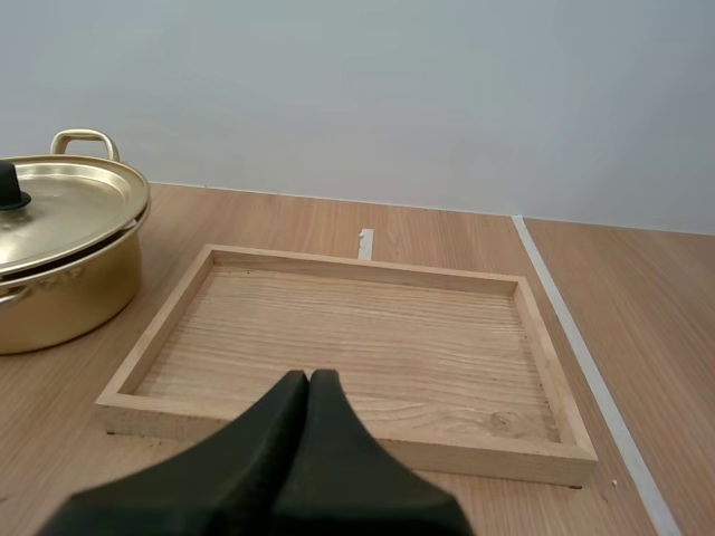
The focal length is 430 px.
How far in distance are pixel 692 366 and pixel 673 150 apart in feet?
0.768

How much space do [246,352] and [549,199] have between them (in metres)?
0.360

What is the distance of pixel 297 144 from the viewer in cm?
45.3

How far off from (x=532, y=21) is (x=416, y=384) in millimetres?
325

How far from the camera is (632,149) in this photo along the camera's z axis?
429mm

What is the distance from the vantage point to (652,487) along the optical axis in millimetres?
233

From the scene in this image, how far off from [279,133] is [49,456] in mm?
337

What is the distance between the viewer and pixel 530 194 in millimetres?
467

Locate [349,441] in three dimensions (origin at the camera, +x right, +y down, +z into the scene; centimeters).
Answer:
(-0.2, 3.0, 7.6)

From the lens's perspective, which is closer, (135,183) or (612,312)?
(135,183)

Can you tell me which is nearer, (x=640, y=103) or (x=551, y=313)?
(x=551, y=313)

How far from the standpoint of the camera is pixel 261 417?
8.4 centimetres

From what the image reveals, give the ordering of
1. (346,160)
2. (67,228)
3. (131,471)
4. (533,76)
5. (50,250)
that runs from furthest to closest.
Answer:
(346,160)
(533,76)
(67,228)
(50,250)
(131,471)

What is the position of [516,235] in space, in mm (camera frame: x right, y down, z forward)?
(162, -39, 448)

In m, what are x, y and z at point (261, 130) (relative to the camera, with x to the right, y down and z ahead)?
(-0.101, -0.147, 0.446)

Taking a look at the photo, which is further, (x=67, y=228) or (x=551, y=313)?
(x=551, y=313)

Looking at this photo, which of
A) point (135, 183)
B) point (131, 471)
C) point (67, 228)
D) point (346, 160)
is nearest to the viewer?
point (131, 471)

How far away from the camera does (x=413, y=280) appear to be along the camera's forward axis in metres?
0.347

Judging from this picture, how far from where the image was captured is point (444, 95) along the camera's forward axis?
41.3 centimetres

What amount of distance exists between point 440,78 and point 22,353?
0.396 m

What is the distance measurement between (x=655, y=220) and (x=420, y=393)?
38.0 cm

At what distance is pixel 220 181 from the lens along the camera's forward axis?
48.4 cm

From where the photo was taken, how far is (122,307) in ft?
1.027
